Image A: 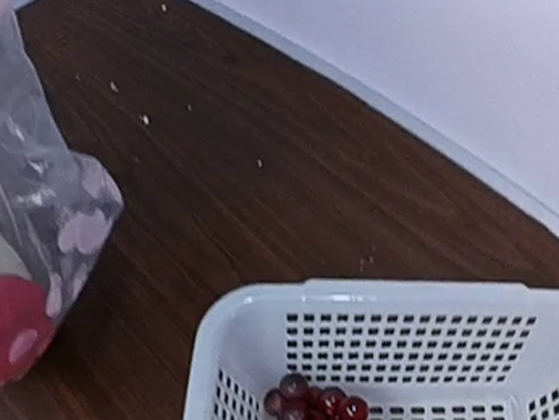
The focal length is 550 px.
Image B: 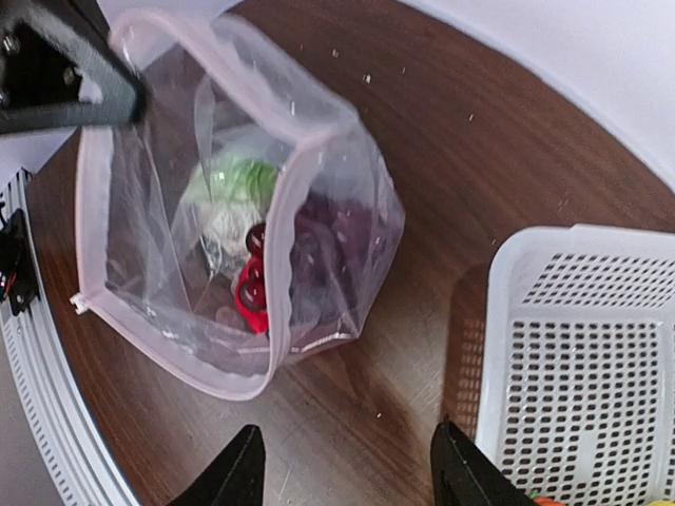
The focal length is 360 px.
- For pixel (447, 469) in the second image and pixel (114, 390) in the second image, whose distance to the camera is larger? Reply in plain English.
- That's pixel (114, 390) in the second image.
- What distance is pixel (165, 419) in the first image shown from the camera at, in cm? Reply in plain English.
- The camera is 38.2cm from pixel (165, 419) in the first image shown.
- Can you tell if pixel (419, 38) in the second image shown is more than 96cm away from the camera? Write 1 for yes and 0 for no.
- 0
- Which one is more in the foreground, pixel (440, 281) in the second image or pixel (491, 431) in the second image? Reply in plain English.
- The closer one is pixel (491, 431) in the second image.
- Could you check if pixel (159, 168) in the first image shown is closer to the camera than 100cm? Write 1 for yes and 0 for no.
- 1
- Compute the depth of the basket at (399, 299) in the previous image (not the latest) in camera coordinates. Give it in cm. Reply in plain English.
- About 31.8cm from the camera.
